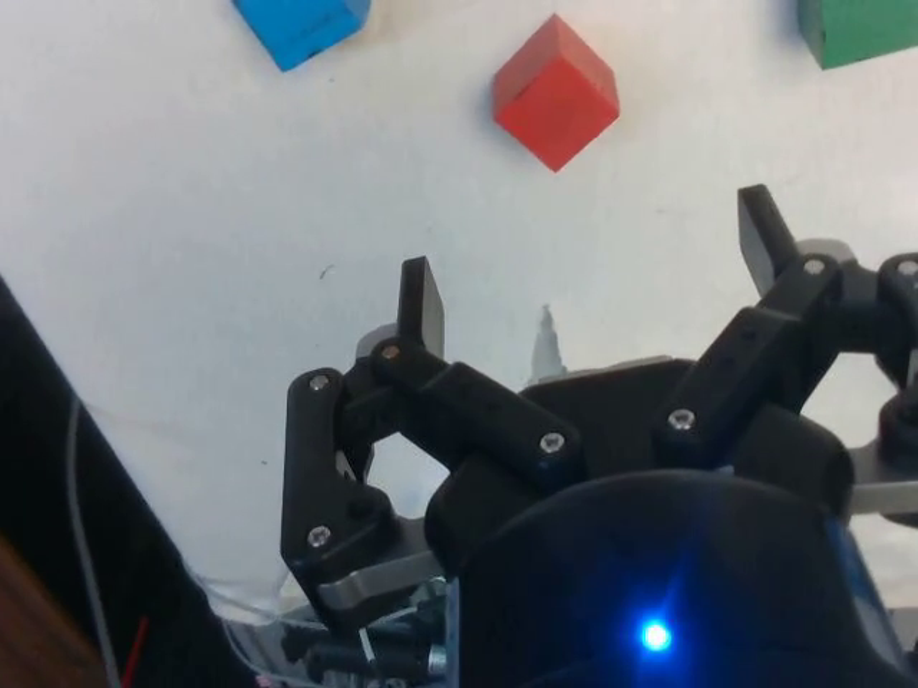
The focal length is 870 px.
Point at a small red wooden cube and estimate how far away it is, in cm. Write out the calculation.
Location: (555, 93)
Edge pixels: (513, 56), (595, 138)
Apparent span = √((595 - 513)² + (138 - 56)²) = 116 px
True span ≈ 6.6 cm
Distance = focal length × true span / apparent span = 870 × 6.6 / 116 = 49.5 cm
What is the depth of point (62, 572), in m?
1.10
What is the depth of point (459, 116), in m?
0.52
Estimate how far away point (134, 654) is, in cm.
112.5
